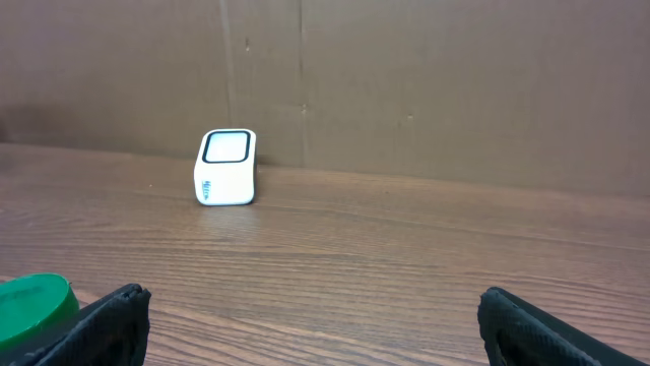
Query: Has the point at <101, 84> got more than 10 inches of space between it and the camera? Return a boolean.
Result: true
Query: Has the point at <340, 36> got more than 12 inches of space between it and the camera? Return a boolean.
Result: true
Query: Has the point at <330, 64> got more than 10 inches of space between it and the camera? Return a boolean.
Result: true
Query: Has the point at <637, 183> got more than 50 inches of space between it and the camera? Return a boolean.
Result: false
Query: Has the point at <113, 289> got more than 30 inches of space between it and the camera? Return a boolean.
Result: false
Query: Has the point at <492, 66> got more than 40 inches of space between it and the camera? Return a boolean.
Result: false
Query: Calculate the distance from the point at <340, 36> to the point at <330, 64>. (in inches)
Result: 1.9
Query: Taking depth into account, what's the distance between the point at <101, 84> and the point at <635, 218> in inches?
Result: 39.0
